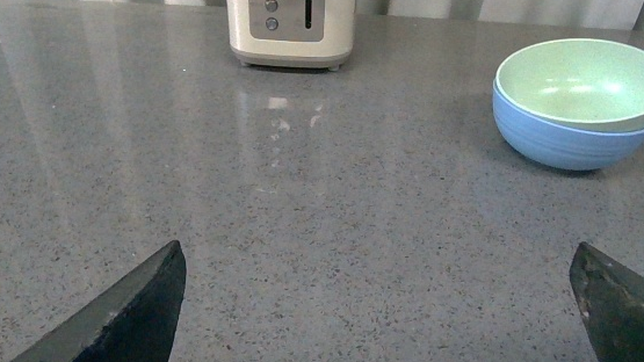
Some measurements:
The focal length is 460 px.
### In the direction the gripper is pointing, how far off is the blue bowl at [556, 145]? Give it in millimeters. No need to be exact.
Approximately 248 mm

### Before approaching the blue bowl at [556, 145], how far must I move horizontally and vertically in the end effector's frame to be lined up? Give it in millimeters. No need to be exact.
Right by 172 mm, down by 104 mm

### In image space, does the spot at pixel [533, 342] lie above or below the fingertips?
Below

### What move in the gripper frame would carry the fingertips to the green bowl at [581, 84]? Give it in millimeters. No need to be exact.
Right by 232 mm, down by 87 mm, forward by 340 mm

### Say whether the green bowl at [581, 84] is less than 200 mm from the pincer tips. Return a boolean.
False

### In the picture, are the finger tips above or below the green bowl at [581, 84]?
Below

